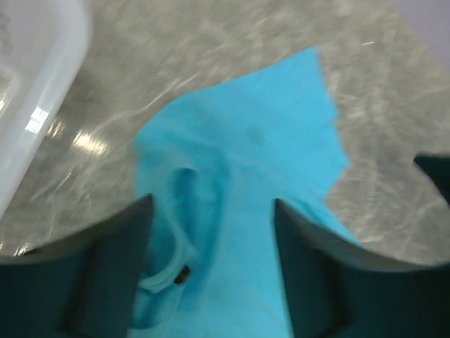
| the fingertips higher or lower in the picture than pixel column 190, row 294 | higher |
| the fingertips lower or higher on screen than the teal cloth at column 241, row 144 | lower |
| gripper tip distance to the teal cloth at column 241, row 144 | 0.16 metres |
